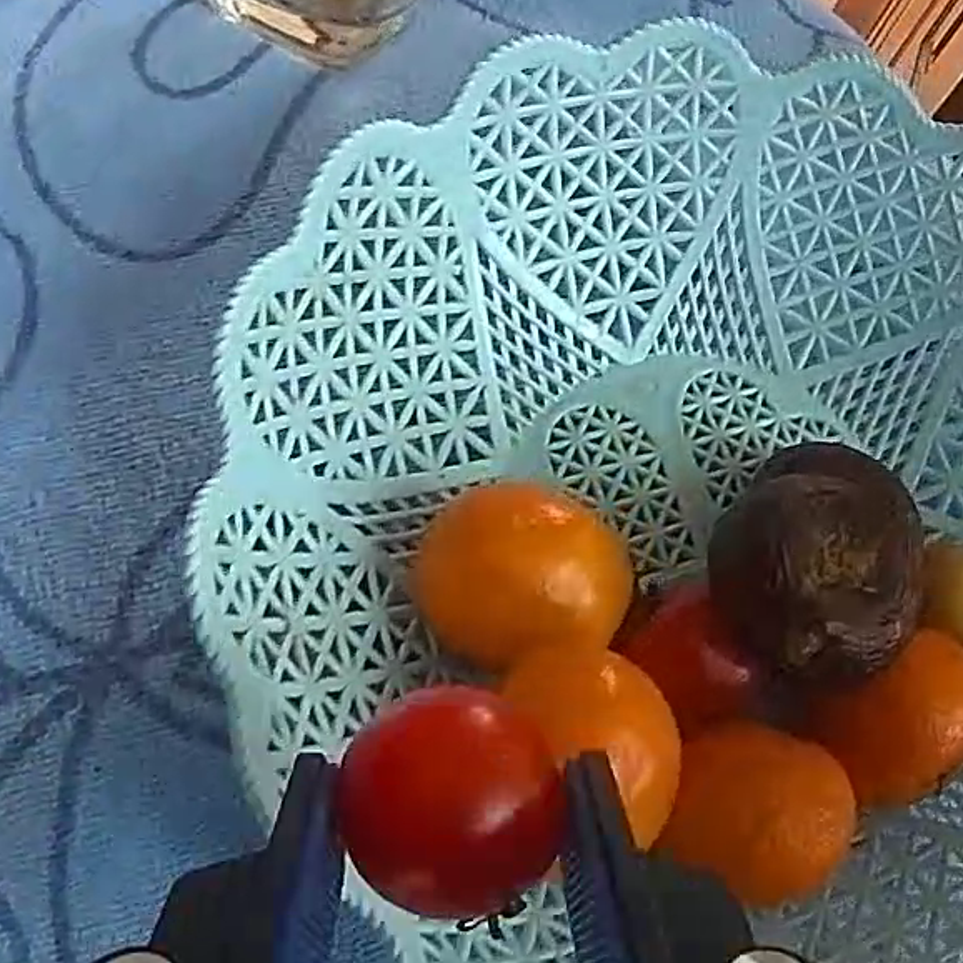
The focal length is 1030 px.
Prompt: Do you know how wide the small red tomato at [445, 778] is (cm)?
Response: About 2.6 cm, judging by the image.

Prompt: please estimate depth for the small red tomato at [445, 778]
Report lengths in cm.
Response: Somewhere near 11.0 cm.

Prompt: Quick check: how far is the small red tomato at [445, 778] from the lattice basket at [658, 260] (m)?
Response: That's roughly 0.153 m.

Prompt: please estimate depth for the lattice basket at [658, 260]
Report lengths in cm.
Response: It's about 22.6 cm away.

